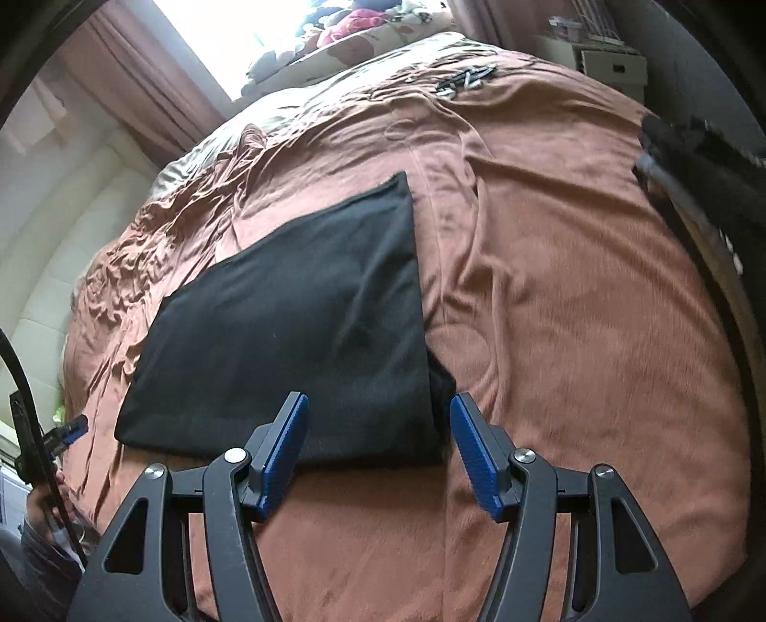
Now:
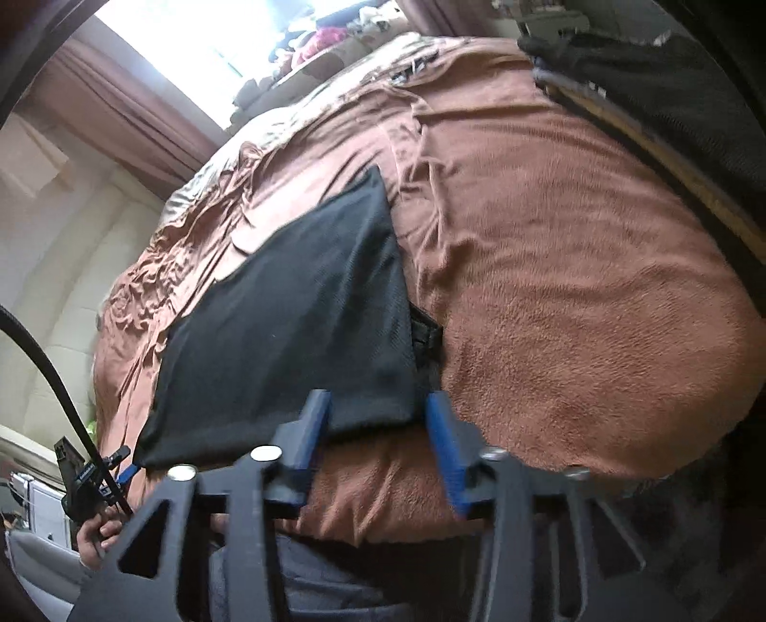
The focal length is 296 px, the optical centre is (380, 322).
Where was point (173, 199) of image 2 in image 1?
[166, 171]
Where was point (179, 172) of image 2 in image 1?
[180, 141]
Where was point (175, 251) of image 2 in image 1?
[158, 237]
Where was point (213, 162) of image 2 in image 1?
[214, 137]
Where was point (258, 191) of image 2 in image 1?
[253, 196]
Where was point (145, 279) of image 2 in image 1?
[123, 263]
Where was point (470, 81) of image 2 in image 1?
[538, 120]
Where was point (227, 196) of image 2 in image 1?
[218, 190]
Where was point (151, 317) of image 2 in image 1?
[125, 310]
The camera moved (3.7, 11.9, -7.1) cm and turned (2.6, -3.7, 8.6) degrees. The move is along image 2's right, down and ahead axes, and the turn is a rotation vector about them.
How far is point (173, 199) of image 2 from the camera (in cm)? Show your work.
Match in image 1: (166, 171)
Lens distortion: too large to triangulate
Depth by eye ≈ 108.0 cm
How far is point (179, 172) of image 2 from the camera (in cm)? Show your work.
Match in image 1: (180, 141)
Lens distortion: too large to triangulate
Depth by eye ≈ 129.8 cm
